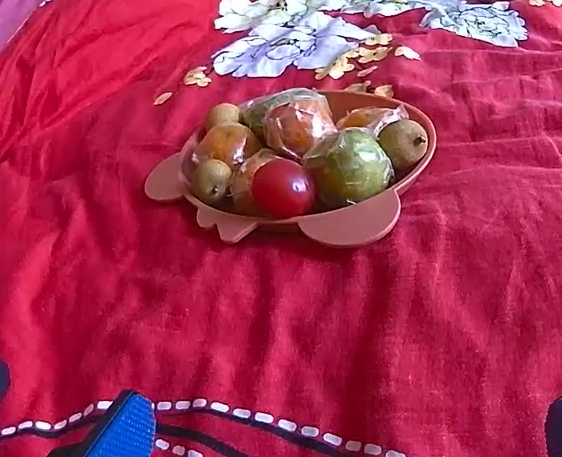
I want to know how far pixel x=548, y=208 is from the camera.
7.8 inches
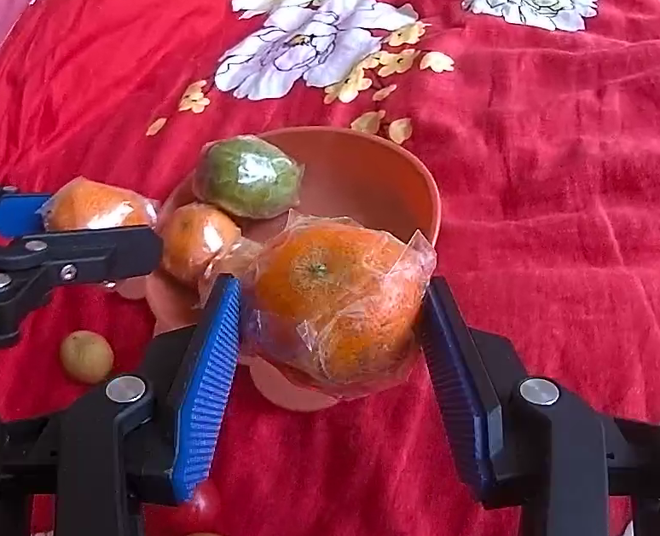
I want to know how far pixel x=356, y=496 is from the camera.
6.6 inches
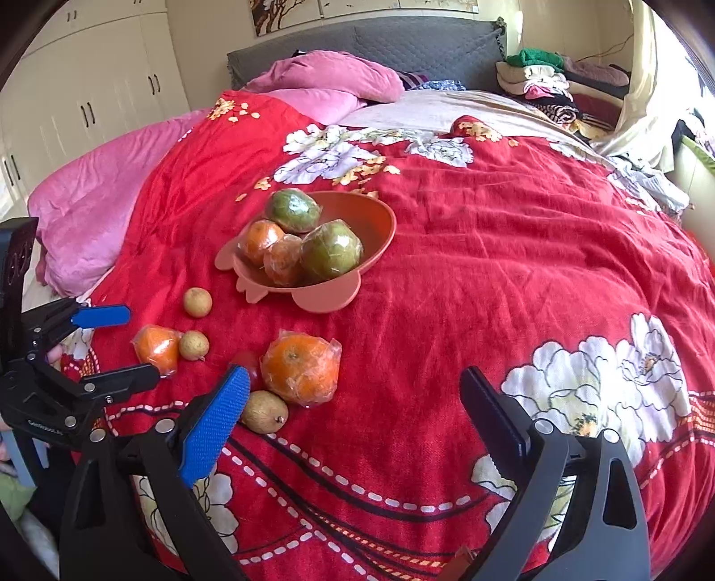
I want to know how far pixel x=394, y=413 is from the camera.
5.1 inches
